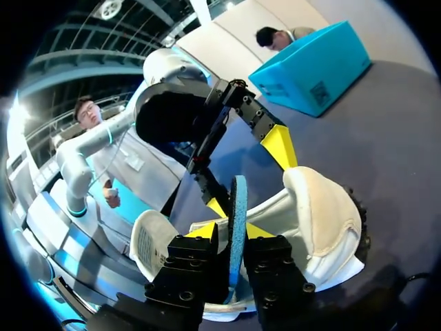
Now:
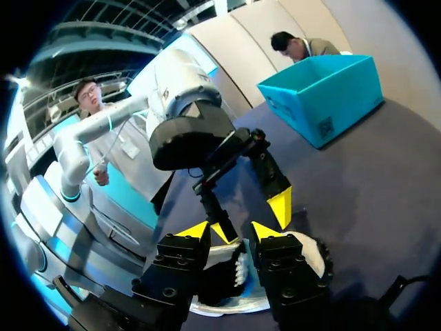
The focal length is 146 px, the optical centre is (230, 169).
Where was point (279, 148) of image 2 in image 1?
hidden
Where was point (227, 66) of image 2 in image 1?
[218, 70]
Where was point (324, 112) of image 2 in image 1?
[314, 77]
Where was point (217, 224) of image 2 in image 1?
[214, 200]
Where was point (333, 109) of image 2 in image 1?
[322, 73]
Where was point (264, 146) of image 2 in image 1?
[250, 94]
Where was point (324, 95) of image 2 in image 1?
[309, 60]
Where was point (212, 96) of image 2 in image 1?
[196, 75]
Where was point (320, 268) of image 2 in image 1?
[354, 219]
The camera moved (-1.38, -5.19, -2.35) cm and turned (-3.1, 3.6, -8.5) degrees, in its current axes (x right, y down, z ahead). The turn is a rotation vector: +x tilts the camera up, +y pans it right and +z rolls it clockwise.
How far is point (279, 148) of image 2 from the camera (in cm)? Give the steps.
Match in image 1: hidden, so can't triangulate
Estimated depth ≈ 38.7 cm
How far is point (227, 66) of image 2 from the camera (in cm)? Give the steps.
Match in image 1: (218, 70)
Lens distortion: too large to triangulate
Estimated depth ≈ 146.5 cm
